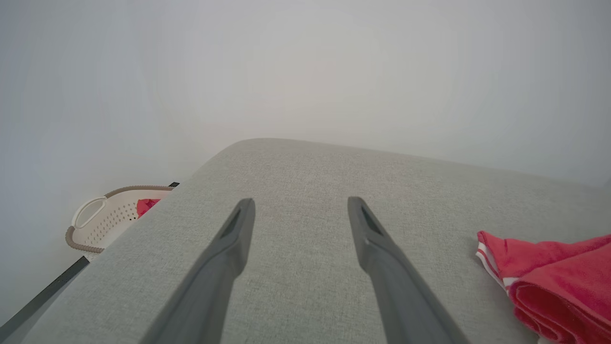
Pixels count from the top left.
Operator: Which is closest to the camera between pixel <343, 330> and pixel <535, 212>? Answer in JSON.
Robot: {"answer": "pixel <343, 330>"}
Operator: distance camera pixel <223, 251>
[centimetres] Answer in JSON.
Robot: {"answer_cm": 7.7}
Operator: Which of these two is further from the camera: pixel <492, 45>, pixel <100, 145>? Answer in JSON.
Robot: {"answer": "pixel <100, 145>"}
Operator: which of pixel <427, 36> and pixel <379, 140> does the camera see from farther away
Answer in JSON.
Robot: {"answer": "pixel <379, 140>"}
